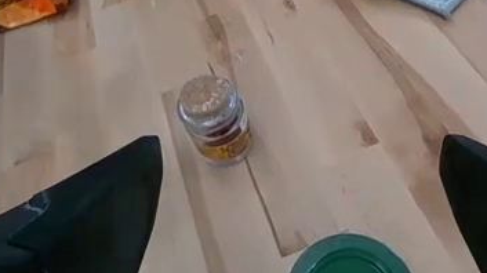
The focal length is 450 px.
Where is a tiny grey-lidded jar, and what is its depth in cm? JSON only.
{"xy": [211, 113], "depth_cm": 26.8}
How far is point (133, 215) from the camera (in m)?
0.09
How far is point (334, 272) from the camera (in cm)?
15.4
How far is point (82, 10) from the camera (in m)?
0.44
